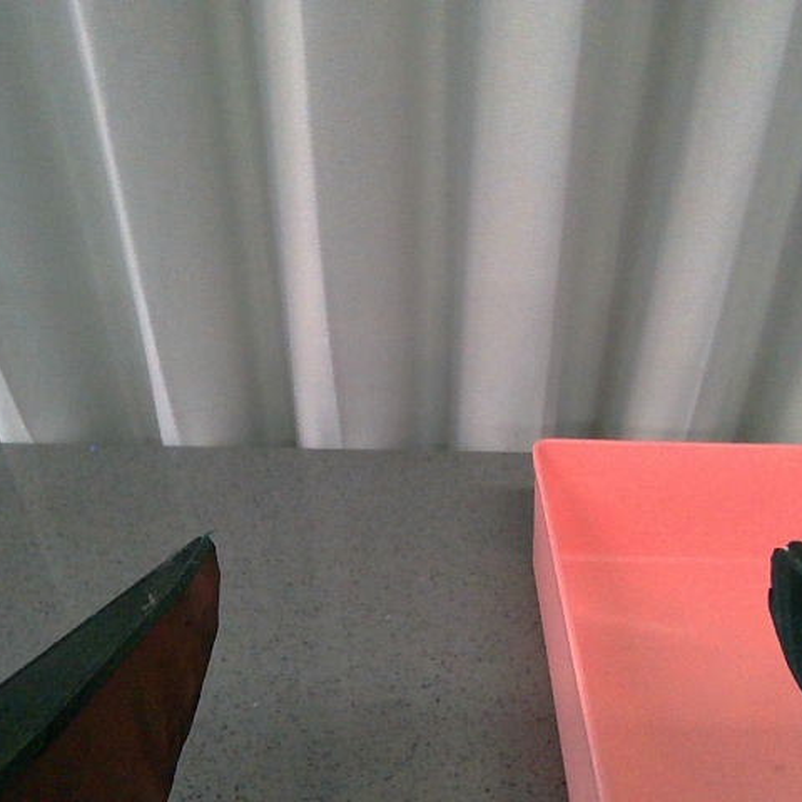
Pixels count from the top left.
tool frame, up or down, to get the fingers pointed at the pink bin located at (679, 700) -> down
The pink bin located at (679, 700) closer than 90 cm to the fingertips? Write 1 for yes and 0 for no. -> 1
